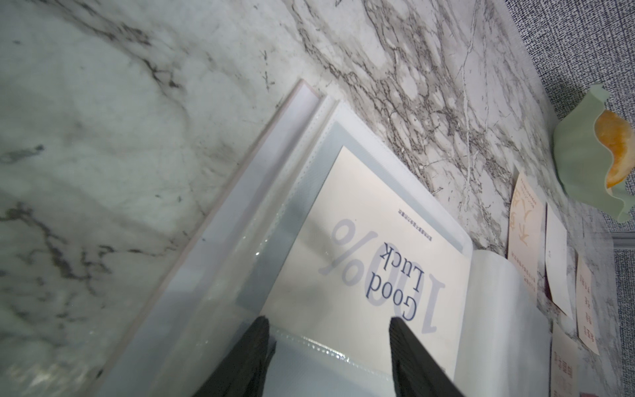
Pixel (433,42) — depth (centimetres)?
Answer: 22.0 centimetres
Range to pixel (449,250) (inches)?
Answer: 6.7 inches
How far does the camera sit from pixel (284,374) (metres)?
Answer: 0.097 metres
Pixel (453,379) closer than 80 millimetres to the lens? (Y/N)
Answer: N
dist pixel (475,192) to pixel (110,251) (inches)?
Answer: 10.8 inches
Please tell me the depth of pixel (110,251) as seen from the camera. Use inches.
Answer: 3.1 inches
